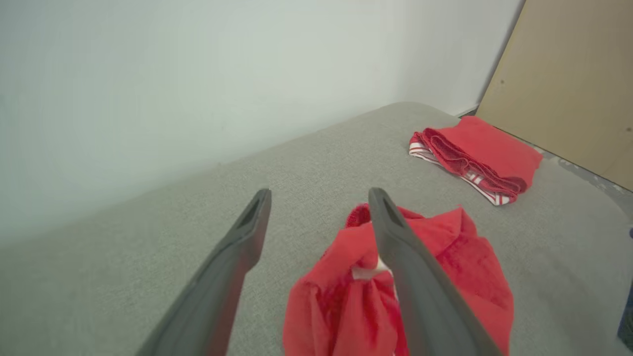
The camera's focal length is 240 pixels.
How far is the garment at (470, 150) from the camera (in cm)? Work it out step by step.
Physical size ≈ 15.3 cm
Endpoints: (434, 129), (530, 186)
Apparent size = sqrt((530 - 434)^2 + (186 - 129)^2) = 112 px
Depth = focal length * physical size / apparent size = 240 * 15.3 / 112 = 32.8 cm
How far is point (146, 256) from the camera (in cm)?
24.8
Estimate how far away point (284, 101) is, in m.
0.55
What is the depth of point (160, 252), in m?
0.25
